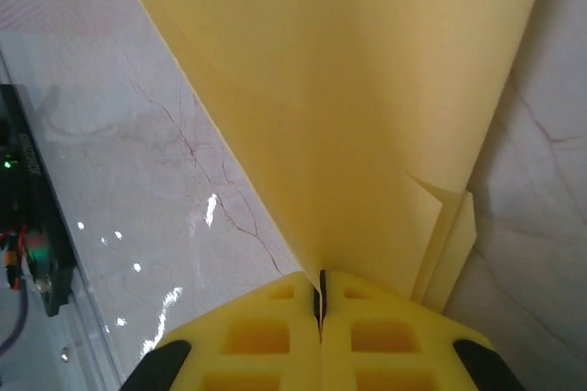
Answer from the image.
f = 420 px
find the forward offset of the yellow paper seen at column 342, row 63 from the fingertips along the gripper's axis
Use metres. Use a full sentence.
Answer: The remaining forward travel before the fingers are even with the yellow paper seen at column 342, row 63 is 0.018 m.
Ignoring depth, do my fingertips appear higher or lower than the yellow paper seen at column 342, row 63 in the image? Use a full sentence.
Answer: In the image, the fingertips appear lower than the yellow paper seen at column 342, row 63.
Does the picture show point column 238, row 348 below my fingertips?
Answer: Yes.
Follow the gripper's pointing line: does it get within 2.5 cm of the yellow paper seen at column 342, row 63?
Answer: No.
